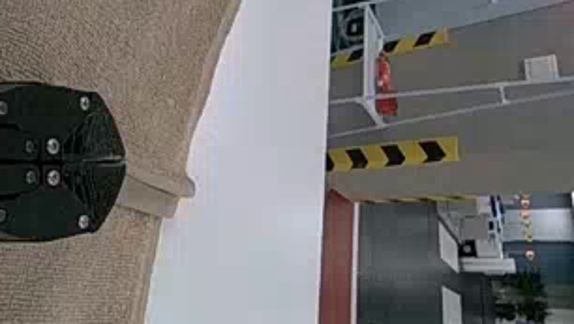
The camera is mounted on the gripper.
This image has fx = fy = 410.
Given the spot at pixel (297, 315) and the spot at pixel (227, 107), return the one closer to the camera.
the spot at pixel (227, 107)
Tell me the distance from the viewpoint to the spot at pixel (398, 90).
roughly 2.2 m
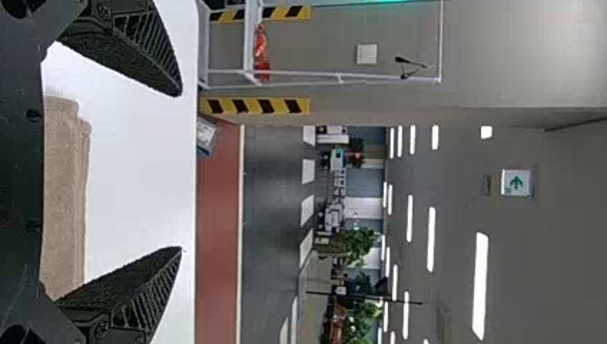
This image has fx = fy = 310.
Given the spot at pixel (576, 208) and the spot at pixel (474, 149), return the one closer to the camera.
the spot at pixel (576, 208)
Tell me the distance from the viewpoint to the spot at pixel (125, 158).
roughly 0.4 m
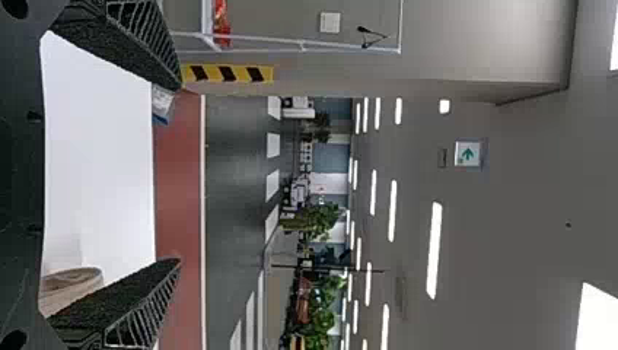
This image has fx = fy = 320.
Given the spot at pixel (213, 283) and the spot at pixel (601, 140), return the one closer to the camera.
the spot at pixel (601, 140)
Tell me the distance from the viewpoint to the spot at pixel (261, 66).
roughly 2.1 m
